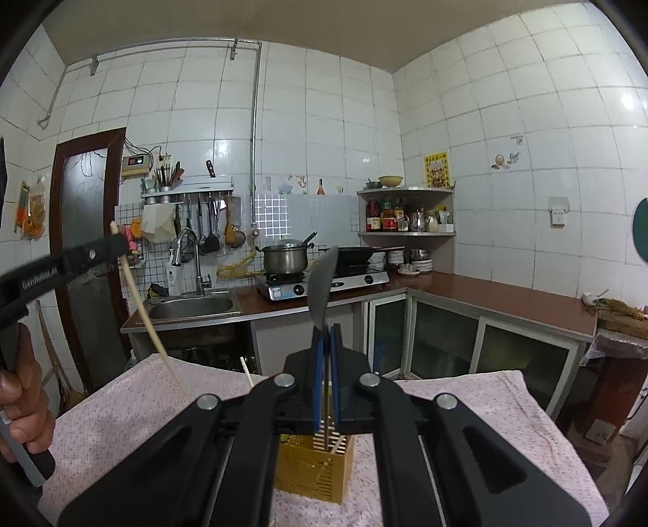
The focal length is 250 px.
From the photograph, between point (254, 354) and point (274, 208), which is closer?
point (254, 354)

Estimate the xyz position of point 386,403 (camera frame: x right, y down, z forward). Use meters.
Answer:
(0.019, 0.042, 0.067)

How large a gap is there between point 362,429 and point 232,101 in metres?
1.882

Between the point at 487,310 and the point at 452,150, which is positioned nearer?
the point at 487,310

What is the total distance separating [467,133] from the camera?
1403 millimetres

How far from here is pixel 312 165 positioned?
1.693m

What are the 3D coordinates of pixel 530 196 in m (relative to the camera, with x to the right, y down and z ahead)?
(1.246, -0.432, 1.086)

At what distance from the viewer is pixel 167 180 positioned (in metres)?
1.208

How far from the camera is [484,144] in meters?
1.305

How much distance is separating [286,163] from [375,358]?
1.403 metres

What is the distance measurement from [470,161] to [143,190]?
2.163 m

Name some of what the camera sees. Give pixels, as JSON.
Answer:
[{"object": "grey spoon", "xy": [322, 284]}]

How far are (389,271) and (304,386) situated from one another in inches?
73.50

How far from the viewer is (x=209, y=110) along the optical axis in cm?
130.8

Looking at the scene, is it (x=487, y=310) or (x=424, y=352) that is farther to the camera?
(x=424, y=352)

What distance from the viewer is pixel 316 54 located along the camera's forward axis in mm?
1555

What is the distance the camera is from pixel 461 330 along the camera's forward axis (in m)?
1.123

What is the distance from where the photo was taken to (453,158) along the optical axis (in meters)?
1.574
